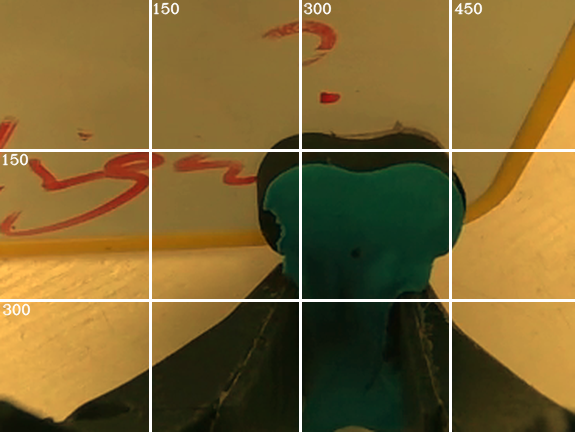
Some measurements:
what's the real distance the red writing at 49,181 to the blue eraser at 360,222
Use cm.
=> Somewhere around 6.1 centimetres.
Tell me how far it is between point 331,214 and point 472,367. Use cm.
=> I get 4.0 centimetres.
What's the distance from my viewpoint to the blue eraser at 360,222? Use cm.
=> It's roughly 12.2 centimetres from the lens.
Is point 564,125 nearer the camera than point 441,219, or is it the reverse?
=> Going with point 441,219.
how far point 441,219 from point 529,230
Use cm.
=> Around 7.7 centimetres, point to point.
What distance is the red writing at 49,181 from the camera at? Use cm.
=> I'd estimate 13.6 centimetres.
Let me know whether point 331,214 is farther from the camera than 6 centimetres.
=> yes
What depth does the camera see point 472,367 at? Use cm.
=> It's about 9.3 centimetres away.
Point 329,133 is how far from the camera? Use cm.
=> The depth is 12.7 centimetres.
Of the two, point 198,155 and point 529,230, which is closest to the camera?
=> That's point 198,155.
